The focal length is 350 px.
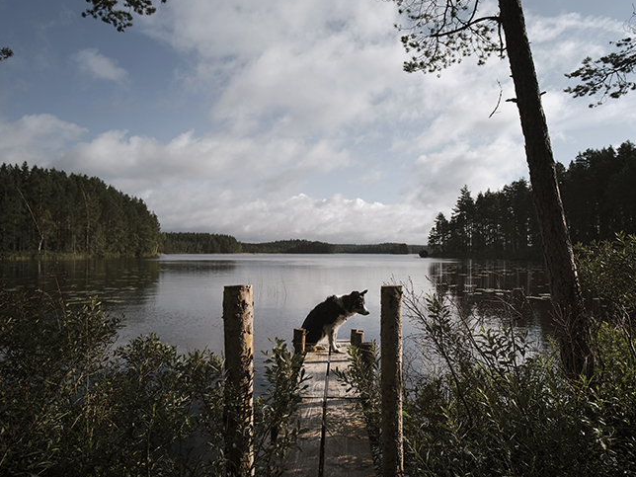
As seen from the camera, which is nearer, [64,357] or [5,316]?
[64,357]

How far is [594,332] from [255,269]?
1604 inches

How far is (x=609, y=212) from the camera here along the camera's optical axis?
124 ft

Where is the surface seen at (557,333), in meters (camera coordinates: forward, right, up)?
(4.56, 3.35, -1.33)

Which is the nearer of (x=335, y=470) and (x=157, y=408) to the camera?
(x=157, y=408)

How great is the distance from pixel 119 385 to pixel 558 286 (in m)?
5.49

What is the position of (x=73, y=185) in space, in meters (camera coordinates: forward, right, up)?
(68.62, -45.04, 9.83)

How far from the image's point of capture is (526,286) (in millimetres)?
21196

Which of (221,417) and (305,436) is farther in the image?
(305,436)

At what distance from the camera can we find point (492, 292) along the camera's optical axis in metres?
19.1

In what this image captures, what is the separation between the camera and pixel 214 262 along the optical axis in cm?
6615

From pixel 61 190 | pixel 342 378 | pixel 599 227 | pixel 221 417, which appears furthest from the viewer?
pixel 61 190

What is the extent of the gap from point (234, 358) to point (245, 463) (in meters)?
0.72

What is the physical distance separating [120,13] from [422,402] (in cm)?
761

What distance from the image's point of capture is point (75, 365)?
153 inches

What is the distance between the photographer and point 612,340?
181 inches

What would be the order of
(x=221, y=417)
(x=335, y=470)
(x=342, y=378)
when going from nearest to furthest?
(x=221, y=417) < (x=335, y=470) < (x=342, y=378)

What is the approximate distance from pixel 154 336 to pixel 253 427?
2.70 m

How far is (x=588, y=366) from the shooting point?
375cm

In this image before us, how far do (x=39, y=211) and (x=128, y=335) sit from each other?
137ft

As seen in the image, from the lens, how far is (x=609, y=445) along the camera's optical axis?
2299mm

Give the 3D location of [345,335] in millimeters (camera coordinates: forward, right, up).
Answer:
(12595, 1044, -3553)

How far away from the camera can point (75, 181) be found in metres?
72.8
